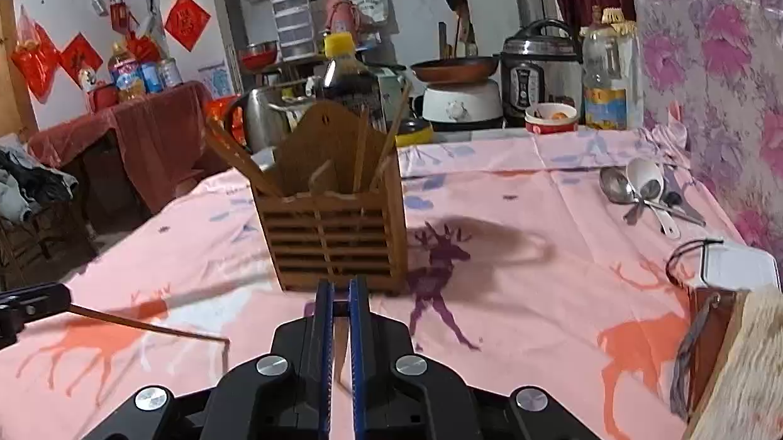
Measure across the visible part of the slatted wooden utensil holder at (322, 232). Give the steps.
True span ≈ 19.9 cm
Opposite edges: (318, 103), (337, 285)
Span in the image = √((337 − 318)² + (285 − 103)²) = 183 px
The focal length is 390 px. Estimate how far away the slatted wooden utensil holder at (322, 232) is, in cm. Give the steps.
Distance from the camera = focal length × true span ÷ span in the image = 390 × 19.9 ÷ 183 = 42.4 cm
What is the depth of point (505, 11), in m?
2.028
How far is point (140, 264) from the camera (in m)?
0.559
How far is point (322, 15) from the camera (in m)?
2.430
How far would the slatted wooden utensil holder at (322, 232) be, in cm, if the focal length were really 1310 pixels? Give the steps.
Distance from the camera = focal length × true span ÷ span in the image = 1310 × 19.9 ÷ 183 = 142.5 cm
